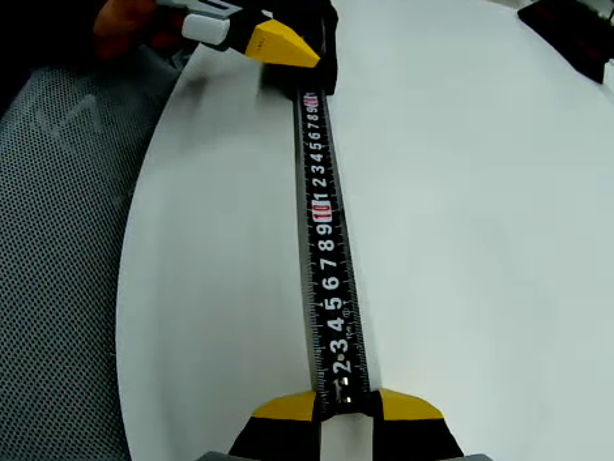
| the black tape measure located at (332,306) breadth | 2.3 centimeters |
